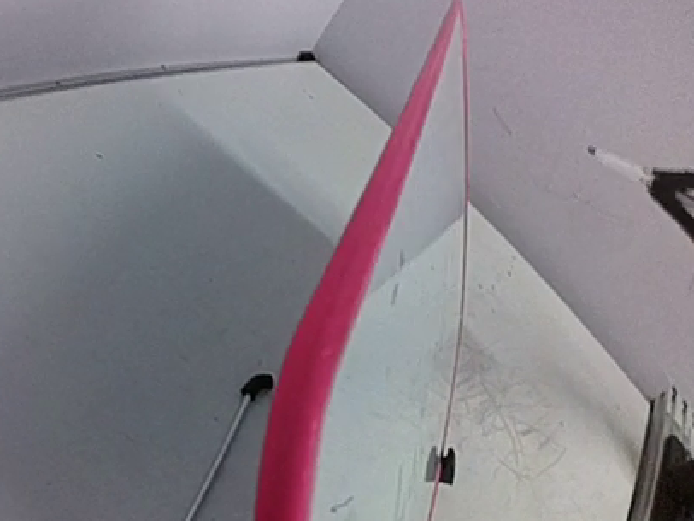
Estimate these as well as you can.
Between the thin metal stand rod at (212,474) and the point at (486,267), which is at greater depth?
It would be the point at (486,267).
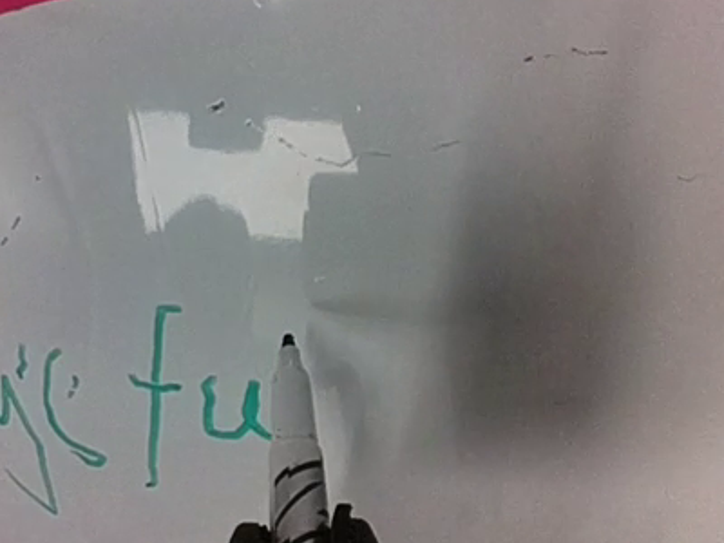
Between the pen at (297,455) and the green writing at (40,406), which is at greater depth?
It would be the green writing.
